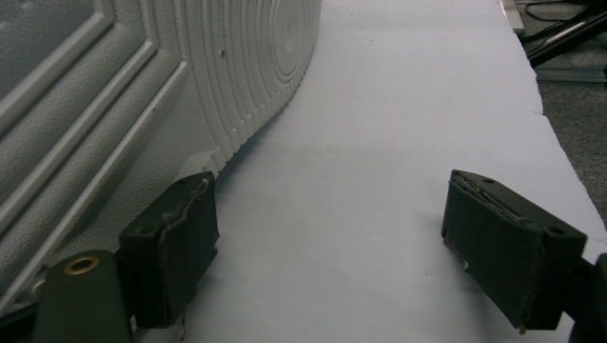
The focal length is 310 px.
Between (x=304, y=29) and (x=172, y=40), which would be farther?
(x=304, y=29)

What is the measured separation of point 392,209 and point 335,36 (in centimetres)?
12.4

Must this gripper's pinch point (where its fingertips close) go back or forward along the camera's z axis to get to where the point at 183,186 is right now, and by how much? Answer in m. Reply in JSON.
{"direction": "back", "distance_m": 0.035}

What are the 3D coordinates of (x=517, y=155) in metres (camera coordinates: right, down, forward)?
(0.083, -0.006, 0.119)

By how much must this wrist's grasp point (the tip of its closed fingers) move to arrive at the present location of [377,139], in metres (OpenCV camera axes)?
(0.023, -0.020, 0.021)

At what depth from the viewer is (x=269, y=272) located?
103 millimetres

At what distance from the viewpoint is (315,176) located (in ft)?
0.411

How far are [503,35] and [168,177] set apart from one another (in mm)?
187

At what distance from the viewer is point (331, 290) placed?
0.097 meters

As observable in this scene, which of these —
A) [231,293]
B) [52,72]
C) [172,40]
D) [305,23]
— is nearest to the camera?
[52,72]

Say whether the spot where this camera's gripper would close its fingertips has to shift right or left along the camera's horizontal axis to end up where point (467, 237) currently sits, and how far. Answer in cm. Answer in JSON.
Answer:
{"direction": "right", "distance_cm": 3.3}

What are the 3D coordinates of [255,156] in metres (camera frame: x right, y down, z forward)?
(-0.021, -0.006, 0.136)

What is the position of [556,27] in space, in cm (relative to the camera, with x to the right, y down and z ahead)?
(96.8, -54.9, 118.2)

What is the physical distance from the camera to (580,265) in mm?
61

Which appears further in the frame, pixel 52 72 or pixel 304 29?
pixel 304 29

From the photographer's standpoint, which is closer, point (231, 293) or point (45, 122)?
point (45, 122)

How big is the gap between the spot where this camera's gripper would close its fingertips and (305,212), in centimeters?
1.2

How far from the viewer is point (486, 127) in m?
0.130

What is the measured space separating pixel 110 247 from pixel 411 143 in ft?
0.364

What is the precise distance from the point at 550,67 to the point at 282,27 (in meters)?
1.320

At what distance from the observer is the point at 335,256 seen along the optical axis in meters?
0.104

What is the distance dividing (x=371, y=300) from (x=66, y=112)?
0.091 metres

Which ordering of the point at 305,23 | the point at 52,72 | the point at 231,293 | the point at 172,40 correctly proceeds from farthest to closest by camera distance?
1. the point at 305,23
2. the point at 231,293
3. the point at 172,40
4. the point at 52,72

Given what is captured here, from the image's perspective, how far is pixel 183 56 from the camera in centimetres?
8.4

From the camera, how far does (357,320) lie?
0.091 meters

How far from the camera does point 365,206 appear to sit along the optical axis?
4.49 inches

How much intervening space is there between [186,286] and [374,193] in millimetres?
73
